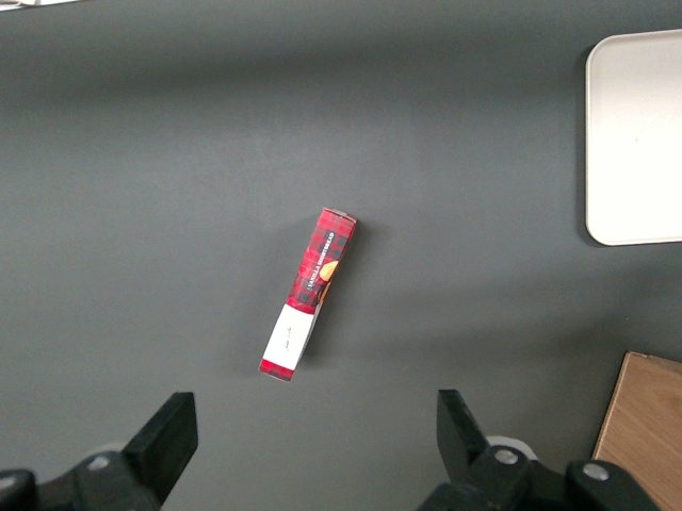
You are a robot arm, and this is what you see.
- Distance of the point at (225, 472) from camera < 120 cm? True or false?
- True.
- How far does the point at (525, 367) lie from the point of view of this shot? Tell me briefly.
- The point at (525, 367) sits about 57.1 cm away.
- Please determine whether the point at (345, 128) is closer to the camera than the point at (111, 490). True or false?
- False.
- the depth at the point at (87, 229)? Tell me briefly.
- Its depth is about 56.2 cm.
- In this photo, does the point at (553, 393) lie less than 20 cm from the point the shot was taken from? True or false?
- False.
